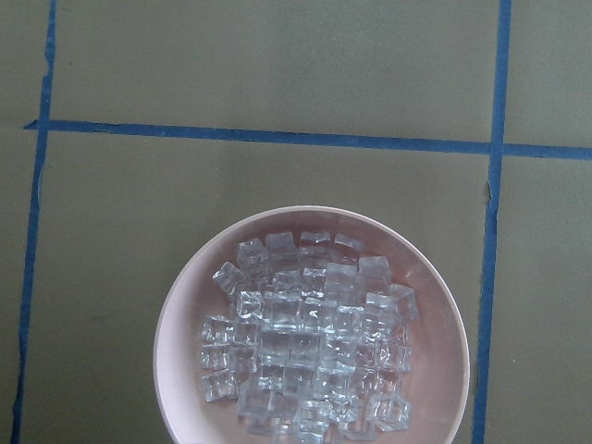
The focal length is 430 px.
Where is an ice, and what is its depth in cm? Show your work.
Position in the image: (218, 384)
Endpoints: (201, 389), (235, 382)
Size in the image = sqrt((235 - 201)^2 + (389 - 382)^2) = 35 px
Physical size: about 2.6 cm
Depth = focal length * physical size / size in the image = 430 * 2.6 / 35 = 31.9 cm
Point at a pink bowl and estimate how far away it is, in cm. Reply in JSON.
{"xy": [437, 386], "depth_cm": 30.0}
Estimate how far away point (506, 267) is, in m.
0.36
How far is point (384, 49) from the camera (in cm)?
37.4
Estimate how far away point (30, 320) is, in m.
0.39
